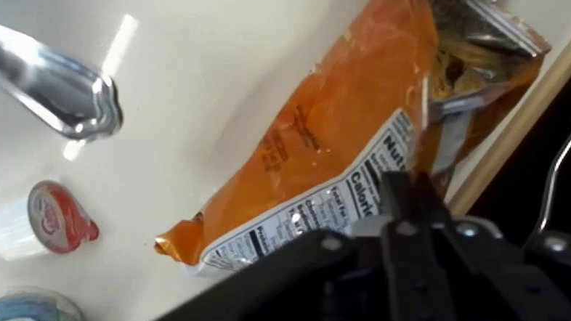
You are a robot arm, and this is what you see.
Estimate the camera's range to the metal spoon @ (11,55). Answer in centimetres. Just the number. 16.2
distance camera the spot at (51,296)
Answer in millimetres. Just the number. 296
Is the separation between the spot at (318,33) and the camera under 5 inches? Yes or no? no
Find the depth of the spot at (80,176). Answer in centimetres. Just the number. 27.0
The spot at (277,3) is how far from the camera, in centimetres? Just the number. 24.0
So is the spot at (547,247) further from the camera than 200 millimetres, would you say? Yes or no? no
